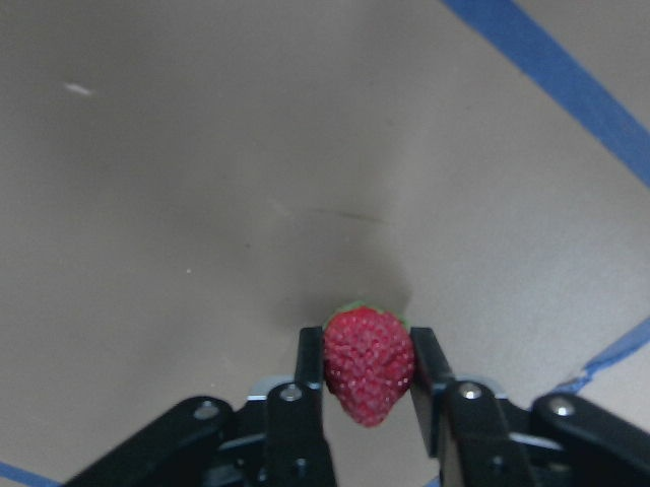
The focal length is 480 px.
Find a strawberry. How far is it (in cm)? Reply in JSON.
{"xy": [369, 354], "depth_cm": 13.8}
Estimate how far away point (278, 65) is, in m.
0.122
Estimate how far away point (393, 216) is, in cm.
14.4
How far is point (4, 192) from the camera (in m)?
0.137
